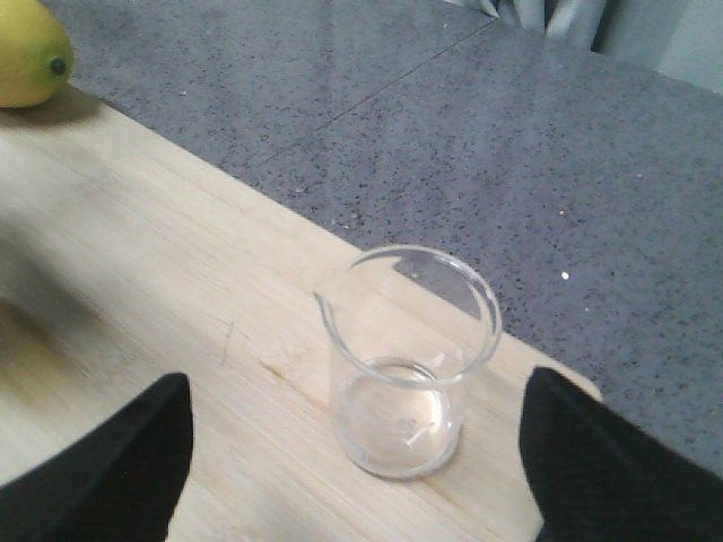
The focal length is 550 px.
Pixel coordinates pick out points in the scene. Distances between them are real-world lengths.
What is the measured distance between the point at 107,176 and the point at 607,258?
25.7cm

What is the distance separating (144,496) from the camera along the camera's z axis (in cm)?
8.9

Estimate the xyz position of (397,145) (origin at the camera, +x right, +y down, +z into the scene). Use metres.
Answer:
(0.020, -0.072, 0.349)

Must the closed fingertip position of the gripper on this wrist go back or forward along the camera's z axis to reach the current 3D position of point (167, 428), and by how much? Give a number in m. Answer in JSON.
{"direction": "back", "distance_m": 0.020}

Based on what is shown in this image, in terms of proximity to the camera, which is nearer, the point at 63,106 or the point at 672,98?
the point at 63,106

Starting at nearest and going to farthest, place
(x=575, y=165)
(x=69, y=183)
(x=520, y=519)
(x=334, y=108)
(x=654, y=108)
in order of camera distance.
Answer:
(x=520, y=519), (x=69, y=183), (x=575, y=165), (x=334, y=108), (x=654, y=108)

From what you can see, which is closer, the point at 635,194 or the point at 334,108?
the point at 635,194

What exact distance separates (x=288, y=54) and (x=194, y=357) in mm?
293

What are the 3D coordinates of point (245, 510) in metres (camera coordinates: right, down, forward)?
(-0.036, 0.077, 0.169)

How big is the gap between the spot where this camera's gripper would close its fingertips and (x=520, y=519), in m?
0.088

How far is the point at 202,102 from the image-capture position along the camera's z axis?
37.0cm

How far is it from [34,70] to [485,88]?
0.287m

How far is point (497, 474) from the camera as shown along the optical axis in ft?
0.599

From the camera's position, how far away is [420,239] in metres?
0.288

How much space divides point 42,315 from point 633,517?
21.7 centimetres

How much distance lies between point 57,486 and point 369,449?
12.4 cm

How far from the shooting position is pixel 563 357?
24.0 cm

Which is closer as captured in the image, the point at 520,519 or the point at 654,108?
the point at 520,519

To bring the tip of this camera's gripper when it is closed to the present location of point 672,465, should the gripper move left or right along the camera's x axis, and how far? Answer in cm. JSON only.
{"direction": "right", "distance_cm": 4.2}

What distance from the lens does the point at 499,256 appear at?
28.2cm

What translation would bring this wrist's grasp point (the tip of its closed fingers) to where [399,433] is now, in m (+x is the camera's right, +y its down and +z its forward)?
(0.011, 0.028, 0.072)

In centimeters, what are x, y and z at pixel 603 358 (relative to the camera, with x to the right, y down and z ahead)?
(10.3, 4.3, 24.1)

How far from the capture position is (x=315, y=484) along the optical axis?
0.578 ft

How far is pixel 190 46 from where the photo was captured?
425 millimetres

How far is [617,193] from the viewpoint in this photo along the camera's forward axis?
326 mm

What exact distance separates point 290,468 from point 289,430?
0.042 ft

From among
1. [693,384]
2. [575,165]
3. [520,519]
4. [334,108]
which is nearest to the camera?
[520,519]
